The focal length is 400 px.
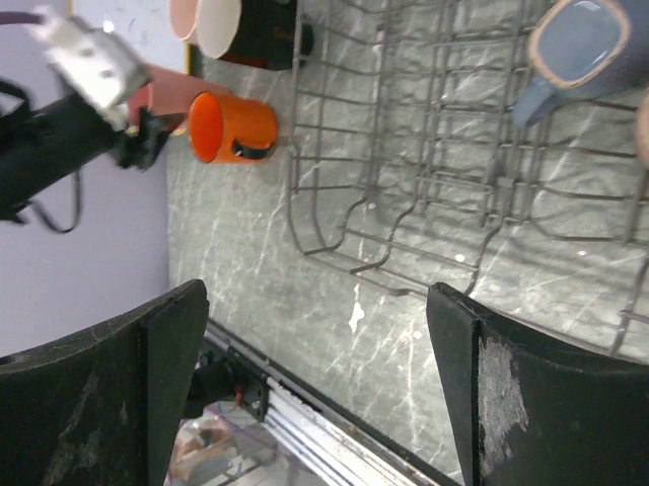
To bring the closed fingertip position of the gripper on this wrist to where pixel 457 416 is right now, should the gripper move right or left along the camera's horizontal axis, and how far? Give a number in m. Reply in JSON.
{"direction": "right", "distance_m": 0.040}

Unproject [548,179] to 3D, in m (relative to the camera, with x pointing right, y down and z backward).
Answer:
(0.167, -0.047, -0.306)

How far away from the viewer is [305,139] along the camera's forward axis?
0.491 metres

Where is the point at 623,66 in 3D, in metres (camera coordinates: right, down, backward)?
(0.152, -0.091, -0.205)

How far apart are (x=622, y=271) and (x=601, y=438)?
0.273m

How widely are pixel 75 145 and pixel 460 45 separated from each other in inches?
13.25

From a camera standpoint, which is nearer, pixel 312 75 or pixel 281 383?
pixel 312 75

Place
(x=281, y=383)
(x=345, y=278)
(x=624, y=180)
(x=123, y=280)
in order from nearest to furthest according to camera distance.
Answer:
(x=624, y=180) → (x=345, y=278) → (x=281, y=383) → (x=123, y=280)

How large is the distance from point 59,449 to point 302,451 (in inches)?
22.03

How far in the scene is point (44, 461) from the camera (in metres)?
0.065

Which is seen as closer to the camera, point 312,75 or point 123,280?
point 312,75

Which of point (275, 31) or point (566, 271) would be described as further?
point (275, 31)

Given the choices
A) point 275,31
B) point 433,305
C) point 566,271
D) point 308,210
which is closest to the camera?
point 433,305

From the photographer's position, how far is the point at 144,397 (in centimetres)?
9.5

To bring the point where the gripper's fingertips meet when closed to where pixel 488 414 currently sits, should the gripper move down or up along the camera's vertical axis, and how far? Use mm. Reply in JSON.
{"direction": "down", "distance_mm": 25}

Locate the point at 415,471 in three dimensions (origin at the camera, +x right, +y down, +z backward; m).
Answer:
(0.090, 0.251, -0.429)

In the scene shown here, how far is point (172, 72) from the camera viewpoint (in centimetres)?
52.8

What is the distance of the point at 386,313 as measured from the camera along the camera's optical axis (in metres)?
0.431

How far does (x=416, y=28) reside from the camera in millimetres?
370

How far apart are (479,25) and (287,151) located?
0.881 feet

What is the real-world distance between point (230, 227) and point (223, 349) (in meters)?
0.216

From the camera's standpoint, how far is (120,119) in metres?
0.336

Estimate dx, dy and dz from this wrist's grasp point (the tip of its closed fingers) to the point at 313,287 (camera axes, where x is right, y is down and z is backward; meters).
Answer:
(-0.020, 0.043, -0.360)

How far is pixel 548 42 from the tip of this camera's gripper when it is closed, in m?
0.182

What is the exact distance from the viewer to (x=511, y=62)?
30.8cm

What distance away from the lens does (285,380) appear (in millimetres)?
577

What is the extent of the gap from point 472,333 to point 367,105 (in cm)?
35.5
